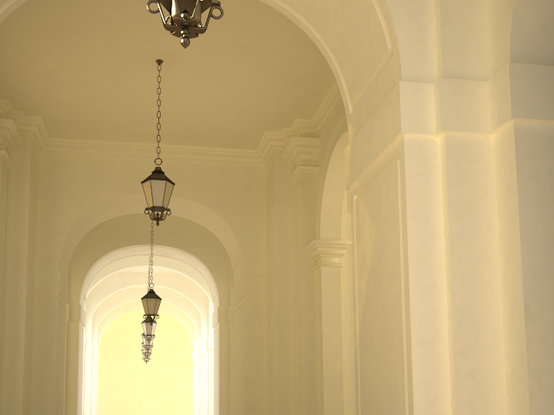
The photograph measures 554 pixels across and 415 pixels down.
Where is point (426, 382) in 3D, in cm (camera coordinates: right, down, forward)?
(113, 131, 497)

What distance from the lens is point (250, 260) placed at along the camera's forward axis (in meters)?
13.7

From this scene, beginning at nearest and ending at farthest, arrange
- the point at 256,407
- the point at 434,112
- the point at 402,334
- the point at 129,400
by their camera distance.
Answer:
1. the point at 402,334
2. the point at 434,112
3. the point at 256,407
4. the point at 129,400

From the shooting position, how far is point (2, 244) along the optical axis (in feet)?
37.8

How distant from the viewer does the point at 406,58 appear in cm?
568

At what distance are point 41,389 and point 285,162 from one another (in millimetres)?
6330

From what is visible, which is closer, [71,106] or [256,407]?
[71,106]

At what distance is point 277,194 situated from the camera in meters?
13.2

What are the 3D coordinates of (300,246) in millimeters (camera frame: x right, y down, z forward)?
(432, 705, 12245)

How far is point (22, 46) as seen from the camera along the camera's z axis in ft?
33.4

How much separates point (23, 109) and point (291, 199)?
16.5 ft

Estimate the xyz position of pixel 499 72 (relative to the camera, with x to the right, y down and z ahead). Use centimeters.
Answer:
(170, -101, 543)

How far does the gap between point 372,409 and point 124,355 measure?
1358 inches

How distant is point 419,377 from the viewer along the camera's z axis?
4970 mm

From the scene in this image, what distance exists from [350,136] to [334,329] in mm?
5376

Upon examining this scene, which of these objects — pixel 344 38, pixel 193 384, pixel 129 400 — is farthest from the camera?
pixel 129 400

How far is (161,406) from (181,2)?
3679cm

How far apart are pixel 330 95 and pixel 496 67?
621cm

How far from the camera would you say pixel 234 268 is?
14803 mm

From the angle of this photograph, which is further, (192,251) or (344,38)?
(192,251)

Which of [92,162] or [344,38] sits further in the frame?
[92,162]

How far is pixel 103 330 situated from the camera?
109ft

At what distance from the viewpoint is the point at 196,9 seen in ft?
11.7
